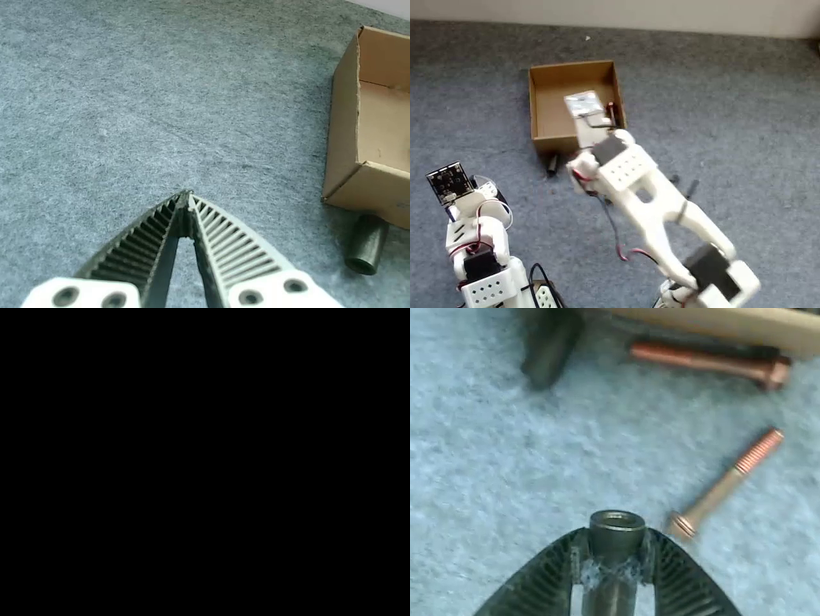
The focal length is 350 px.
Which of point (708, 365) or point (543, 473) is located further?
point (543, 473)

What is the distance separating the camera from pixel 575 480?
19.5 centimetres

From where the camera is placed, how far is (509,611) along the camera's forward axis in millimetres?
84

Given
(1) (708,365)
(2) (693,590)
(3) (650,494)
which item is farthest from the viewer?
(3) (650,494)

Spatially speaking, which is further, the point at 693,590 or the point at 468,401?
the point at 468,401

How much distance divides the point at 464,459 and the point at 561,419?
0.196ft

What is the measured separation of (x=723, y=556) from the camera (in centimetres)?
19.1

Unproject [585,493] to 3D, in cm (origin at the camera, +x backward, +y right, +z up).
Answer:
(-19.6, -1.6, -1.8)

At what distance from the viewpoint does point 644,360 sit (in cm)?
18.0

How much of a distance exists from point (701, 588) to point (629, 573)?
0.03 meters

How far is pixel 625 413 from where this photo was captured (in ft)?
0.61

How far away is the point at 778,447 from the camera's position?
178 millimetres

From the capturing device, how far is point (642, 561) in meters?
0.11

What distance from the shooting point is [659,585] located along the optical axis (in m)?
0.10

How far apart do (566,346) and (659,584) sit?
0.12 m

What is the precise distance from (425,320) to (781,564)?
0.749ft

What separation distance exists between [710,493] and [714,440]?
0.03 m

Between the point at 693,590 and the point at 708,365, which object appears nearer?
the point at 693,590

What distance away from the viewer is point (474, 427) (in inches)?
7.78

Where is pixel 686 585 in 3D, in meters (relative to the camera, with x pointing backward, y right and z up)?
(-0.095, 0.020, -0.034)

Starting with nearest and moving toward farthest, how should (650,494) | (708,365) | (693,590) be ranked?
(693,590) → (708,365) → (650,494)

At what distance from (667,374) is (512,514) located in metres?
0.12

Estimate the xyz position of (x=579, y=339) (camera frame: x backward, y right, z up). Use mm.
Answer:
(-182, -18, 62)
